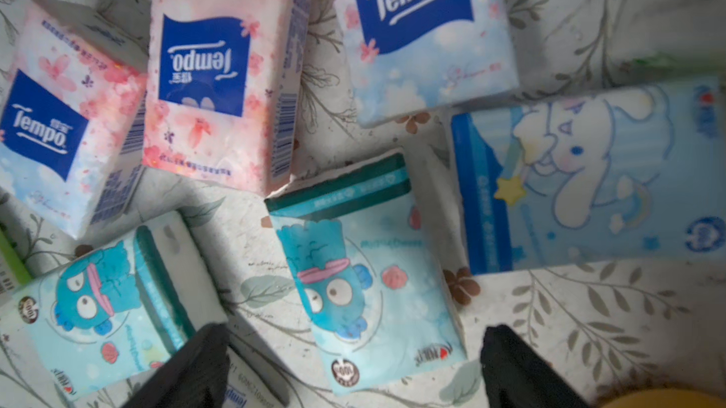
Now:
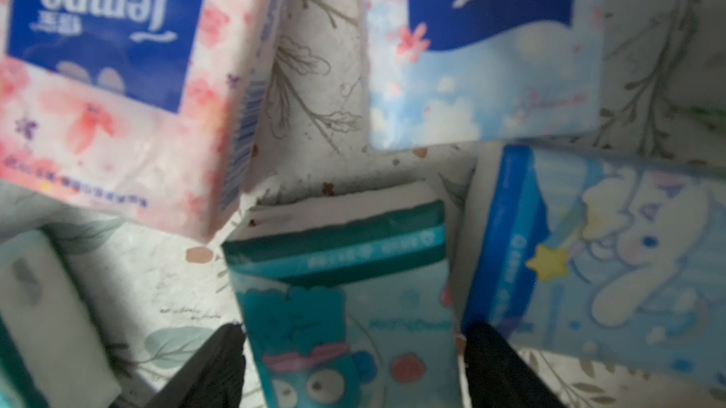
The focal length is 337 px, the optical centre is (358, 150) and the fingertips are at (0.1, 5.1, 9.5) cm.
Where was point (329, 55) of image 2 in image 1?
[338, 71]
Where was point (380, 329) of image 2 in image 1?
[369, 247]
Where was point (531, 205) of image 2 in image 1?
[481, 151]
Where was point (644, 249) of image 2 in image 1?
[575, 157]
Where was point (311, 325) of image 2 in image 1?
[323, 247]
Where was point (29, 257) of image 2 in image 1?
[172, 226]
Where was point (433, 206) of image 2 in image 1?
[393, 157]
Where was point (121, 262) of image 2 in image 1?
[222, 230]
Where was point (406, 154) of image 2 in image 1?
[398, 132]
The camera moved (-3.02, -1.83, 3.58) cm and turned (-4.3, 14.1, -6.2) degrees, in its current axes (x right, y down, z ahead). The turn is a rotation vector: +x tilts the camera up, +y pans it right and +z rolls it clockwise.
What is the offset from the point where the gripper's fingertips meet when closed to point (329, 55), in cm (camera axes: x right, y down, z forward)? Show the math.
Same point in image 1: (338, 71)
Lens distortion: small
With the camera's turn undone = (338, 71) rotated by (4.3, -14.1, 6.2) degrees = (261, 33)
Shift in x = 261 - 329 = -68 px
Pixels from centre = 261 - 358 = -97 px
Depth = (focal length * move right - pixels from centre * move ahead) / shift = (337 * (-3.02) - (-97) * 3.58) / (-68) = (-1017.74 - (-347.26)) / (-68) = -670.48 / (-68) = 9.9 cm
Right of the camera ≈ -0.8 cm
Down from the camera ≈ -2.6 cm
Offset = (right, down, depth) - fingertips = (-0.8, -2.6, 9.9) - (0.1, 5.1, 9.5) = (-0.9, -7.7, 0.4) cm
Would closing now pinch that exact spot? no
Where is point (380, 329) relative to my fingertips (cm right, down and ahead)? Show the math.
Same point in image 1: (369, 247)
Lens distortion: small
With the camera's turn undone = (369, 247) rotated by (4.3, -14.1, 6.2) degrees = (276, 218)
Shift in y = 218 - 329 = -111 px
Pixels from centre = 218 - 150 = 68 px
Depth = (focal length * move down - pixels from centre * move ahead) / shift = (337 * (-1.83) - 68 * 3.58) / (-111) = (-616.71 - 243.44) / (-111) = -860.15 / (-111) = 7.7 cm
Right of the camera ≈ 0.5 cm
Down from the camera ≈ 3.9 cm
Offset = (right, down, depth) - fingertips = (0.5, 3.9, 7.7) - (0.1, 5.1, 9.5) = (0.4, -1.2, -1.8) cm
Would closing now pinch that exact spot? no
